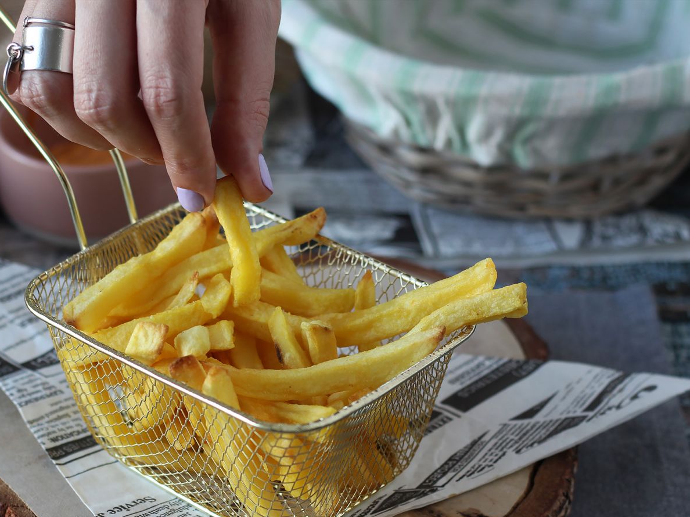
### Tell me which of the pink ceramic bowl and the silver ring at (40,48) is more distant from the lens.
(A) the silver ring
(B) the pink ceramic bowl
B

### depth from camera for the crispy golden fry at (337,370)
(A) 93cm
(B) 55cm
(C) 156cm
(D) 33cm
D

### Between the pink ceramic bowl at (82,172) and the golden mesh fry basket at (222,434), how far is it?
(A) 47cm
(B) 13cm
(C) 31cm
(D) 20cm
D

### Guess how far the single fry held in fingers at (238,242) is from the lens.
(A) 35cm
(B) 17cm
A

### Which is nearer to the camera, would you say: the spot at (164,1) or the spot at (412,501)?
(A) the spot at (412,501)
(B) the spot at (164,1)
B

